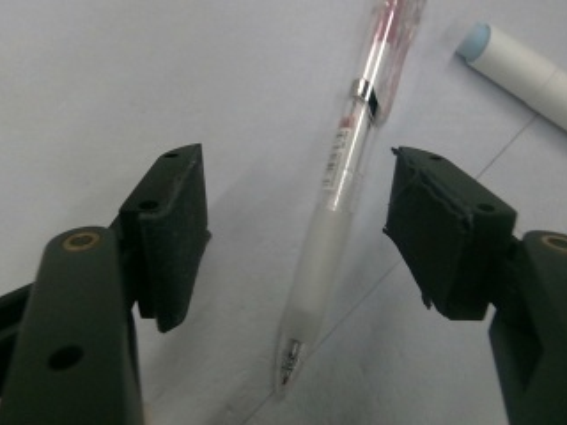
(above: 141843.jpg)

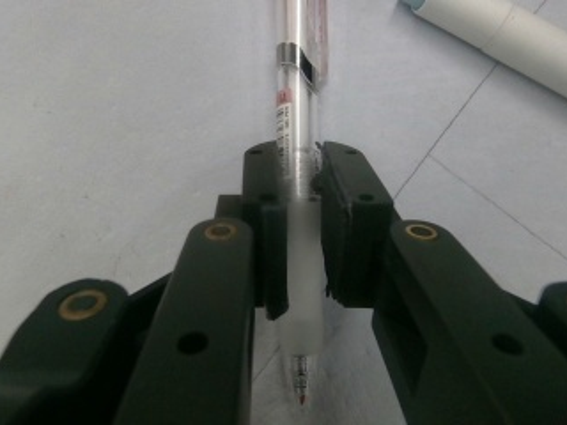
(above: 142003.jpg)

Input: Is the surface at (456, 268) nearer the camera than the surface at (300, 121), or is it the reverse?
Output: surface at (456, 268)
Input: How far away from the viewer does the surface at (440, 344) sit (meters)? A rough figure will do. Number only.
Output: 0.06
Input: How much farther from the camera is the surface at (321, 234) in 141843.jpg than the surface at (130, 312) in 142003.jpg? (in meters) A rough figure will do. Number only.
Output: 0.06
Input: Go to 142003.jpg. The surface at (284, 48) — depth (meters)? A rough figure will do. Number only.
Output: 0.11
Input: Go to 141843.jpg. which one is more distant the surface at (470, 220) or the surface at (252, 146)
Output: surface at (252, 146)
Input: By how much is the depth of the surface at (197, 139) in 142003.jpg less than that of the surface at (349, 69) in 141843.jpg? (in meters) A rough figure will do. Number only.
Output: 0.02
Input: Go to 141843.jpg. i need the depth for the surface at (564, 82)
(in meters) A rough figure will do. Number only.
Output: 0.12
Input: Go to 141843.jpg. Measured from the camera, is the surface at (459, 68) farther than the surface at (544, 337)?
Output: yes
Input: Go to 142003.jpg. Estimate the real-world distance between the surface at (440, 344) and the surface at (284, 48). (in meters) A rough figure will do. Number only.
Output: 0.08
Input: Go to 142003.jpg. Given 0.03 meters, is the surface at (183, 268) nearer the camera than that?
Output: no
